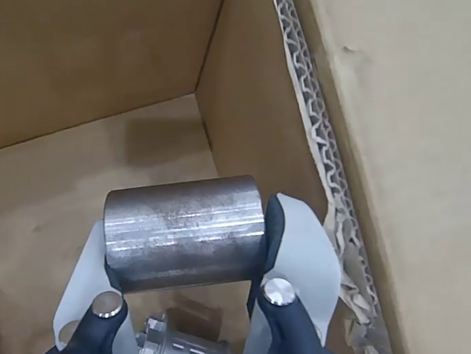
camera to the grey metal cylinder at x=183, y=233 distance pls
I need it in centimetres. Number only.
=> 10.3
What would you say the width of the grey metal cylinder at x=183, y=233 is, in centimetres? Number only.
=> 3.4
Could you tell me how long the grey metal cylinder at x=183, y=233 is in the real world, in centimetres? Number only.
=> 5.0
